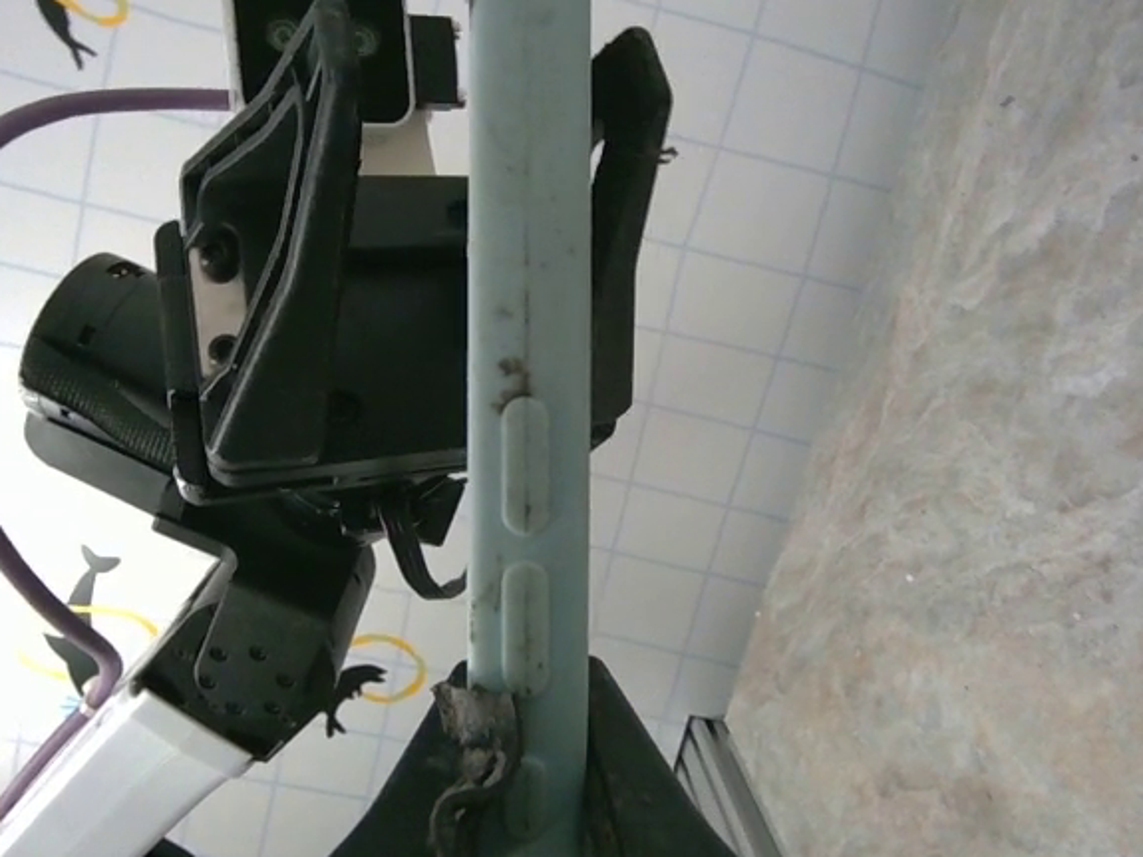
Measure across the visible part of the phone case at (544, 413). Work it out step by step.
Actual size ≈ 1.2 cm
Edge pixels: (468, 413), (589, 413)
Apparent size = 589 - 468 = 121 px
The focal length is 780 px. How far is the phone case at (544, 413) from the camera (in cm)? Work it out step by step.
Distance = focal length · actual size / apparent size = 780 · 1.2 / 121 = 7.7 cm
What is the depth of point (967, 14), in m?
0.529
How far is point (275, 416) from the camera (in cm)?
13.6
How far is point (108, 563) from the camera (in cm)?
68.9
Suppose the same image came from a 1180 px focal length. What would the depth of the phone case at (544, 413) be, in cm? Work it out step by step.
Distance = focal length · actual size / apparent size = 1180 · 1.2 / 121 = 11.7 cm
